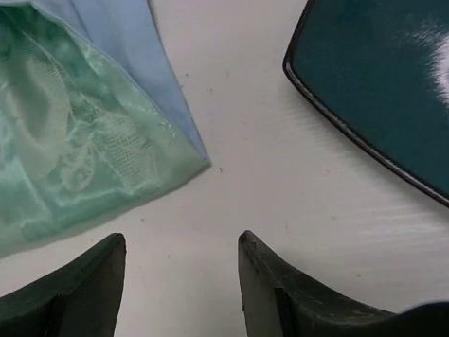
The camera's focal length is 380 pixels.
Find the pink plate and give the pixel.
I can't find the pink plate in this picture.
distance from camera to the dark teal plate at (401, 77), in cm? Roughly is fine. Reply in plain English.
It's roughly 16 cm from the lens.
